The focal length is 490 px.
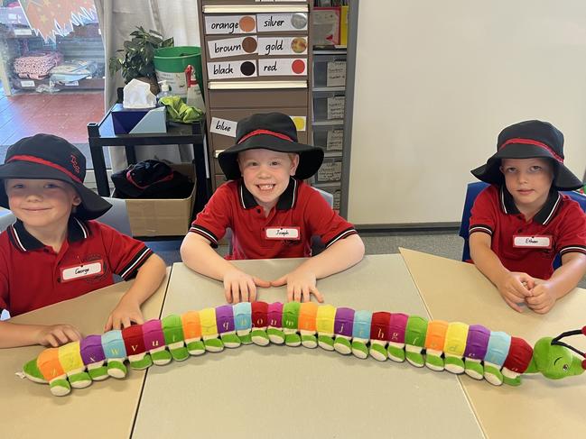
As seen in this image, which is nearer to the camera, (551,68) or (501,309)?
(501,309)

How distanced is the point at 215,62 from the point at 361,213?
1182 millimetres

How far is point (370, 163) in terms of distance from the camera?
2656 mm

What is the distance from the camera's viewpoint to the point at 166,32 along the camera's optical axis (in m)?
2.65

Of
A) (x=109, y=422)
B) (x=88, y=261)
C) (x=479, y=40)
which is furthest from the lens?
(x=479, y=40)

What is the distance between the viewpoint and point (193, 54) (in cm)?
244

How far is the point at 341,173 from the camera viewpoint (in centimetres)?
269

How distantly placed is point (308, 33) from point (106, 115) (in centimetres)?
108

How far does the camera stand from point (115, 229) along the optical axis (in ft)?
4.64

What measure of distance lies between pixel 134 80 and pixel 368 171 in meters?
1.27

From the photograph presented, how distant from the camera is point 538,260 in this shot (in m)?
1.46

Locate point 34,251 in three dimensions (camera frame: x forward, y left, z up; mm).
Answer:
(1208, 632, -80)

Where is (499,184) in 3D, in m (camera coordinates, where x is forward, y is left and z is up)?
(1.48, -0.62, 0.11)

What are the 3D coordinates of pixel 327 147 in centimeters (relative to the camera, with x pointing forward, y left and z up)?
(272, -19, 40)

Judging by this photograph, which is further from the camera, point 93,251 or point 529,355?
point 93,251

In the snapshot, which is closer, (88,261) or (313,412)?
(313,412)

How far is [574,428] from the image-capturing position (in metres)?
0.83

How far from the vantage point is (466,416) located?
851mm

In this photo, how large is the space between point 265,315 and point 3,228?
2.66ft

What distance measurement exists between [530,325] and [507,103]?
177 cm

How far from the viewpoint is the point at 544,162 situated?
52.7 inches

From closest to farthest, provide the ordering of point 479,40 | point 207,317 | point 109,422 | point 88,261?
point 109,422, point 207,317, point 88,261, point 479,40

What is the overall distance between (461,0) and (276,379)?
6.77 feet
